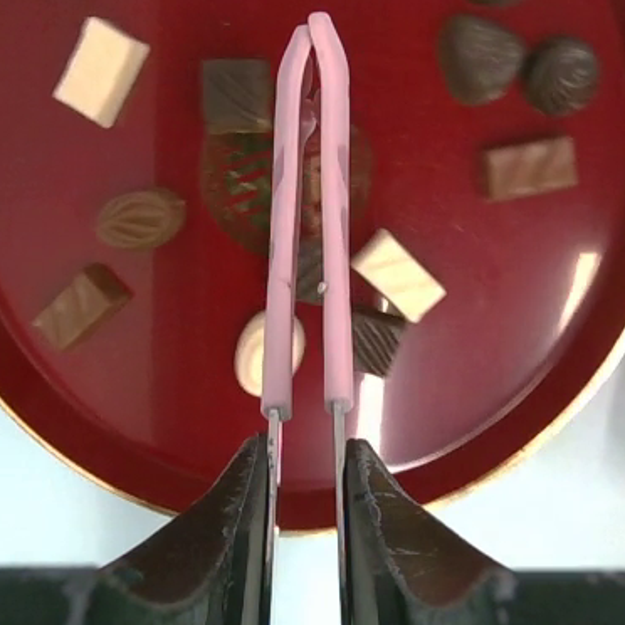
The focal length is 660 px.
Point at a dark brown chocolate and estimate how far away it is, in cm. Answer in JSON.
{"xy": [563, 71], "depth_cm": 24.2}
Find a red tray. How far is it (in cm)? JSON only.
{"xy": [5, 173], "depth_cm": 27.5}
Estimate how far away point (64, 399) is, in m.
0.297
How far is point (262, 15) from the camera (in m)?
0.256
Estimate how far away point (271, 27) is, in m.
0.256
